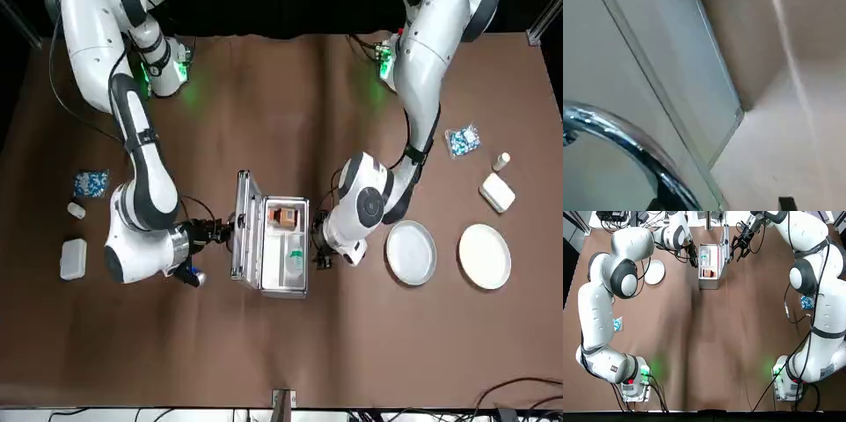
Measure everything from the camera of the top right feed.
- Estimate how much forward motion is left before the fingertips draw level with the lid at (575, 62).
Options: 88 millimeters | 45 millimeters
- 45 millimeters
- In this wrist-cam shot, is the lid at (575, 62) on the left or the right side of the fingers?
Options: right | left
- left
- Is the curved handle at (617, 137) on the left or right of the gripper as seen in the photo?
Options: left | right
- left
